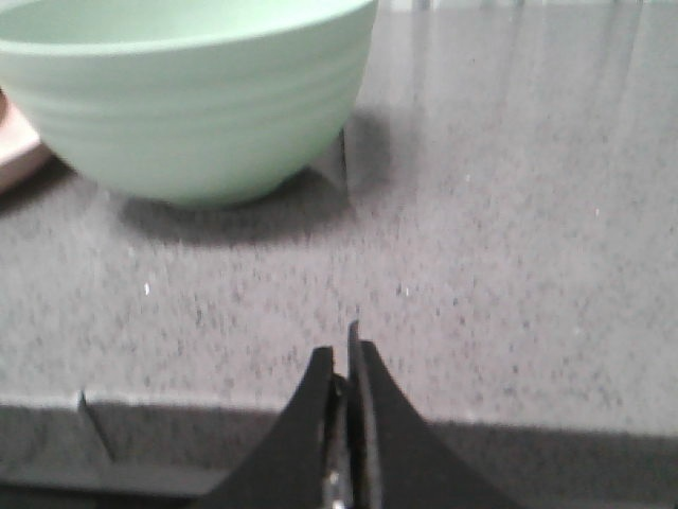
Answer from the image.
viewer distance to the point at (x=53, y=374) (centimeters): 19.4
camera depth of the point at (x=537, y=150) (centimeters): 32.4
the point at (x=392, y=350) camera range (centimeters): 19.2
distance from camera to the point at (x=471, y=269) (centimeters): 22.9
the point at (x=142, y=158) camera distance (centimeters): 22.5
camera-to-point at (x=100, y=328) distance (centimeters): 21.3
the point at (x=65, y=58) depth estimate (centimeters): 19.1
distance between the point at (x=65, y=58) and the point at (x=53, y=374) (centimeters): 11.6
